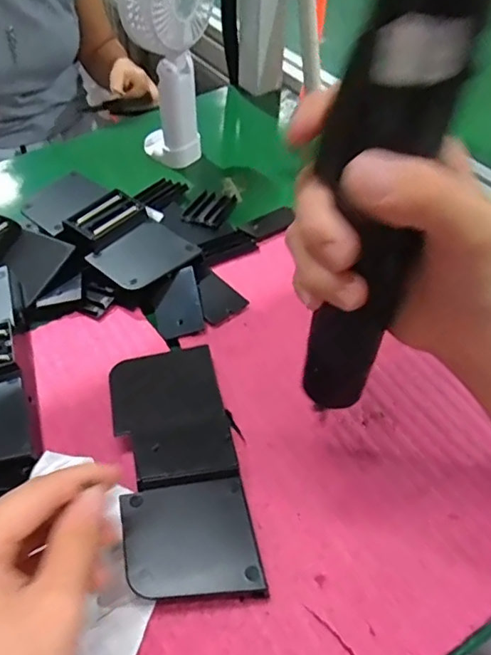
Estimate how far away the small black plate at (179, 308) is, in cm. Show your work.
Endpoints: (180, 269), (193, 335)
Real size: about 5.2 cm
Size in pixels = sqrt((193 - 180)^2 + (335 - 269)^2) = 67 px
Focal length: about 550 px
Distance = focal length * real size / size in pixels = 550 * 5.2 / 67 = 42.7 cm
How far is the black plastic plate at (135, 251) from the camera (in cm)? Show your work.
Endpoints: (85, 257), (199, 249)
Real size: about 9.2 cm
Size in pixels = sqrt((199 - 85)^2 + (257 - 249)^2) = 114 px
Distance = focal length * real size / size in pixels = 550 * 9.2 / 114 = 44.4 cm
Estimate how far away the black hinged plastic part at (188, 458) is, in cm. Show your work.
Endpoints: (151, 355), (201, 598)
Real size: about 15.3 cm
Size in pixels = sqrt((201 - 151)^2 + (598 - 355)^2) = 248 px
Distance = focal length * real size / size in pixels = 550 * 15.3 / 248 = 33.9 cm
